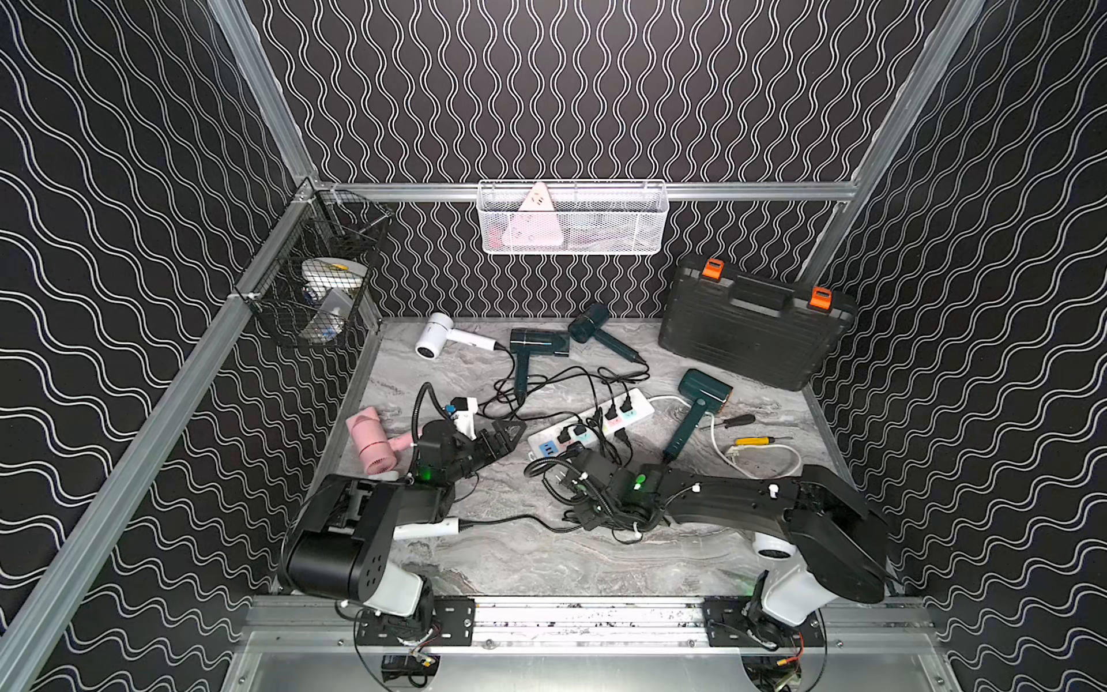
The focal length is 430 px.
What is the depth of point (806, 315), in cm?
89.4
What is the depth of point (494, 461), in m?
0.807
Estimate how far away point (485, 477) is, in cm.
93.6
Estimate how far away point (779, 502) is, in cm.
48.1
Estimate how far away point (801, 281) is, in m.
1.138
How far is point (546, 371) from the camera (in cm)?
112.2
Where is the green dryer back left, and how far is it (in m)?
(524, 342), 1.109 m
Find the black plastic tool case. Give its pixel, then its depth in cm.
(780, 334), 94.7 cm
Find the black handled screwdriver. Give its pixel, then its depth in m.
(747, 418), 1.021 m
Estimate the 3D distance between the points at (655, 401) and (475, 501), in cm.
48.0
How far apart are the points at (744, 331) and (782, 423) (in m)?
0.247
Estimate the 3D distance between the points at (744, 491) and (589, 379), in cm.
49.3
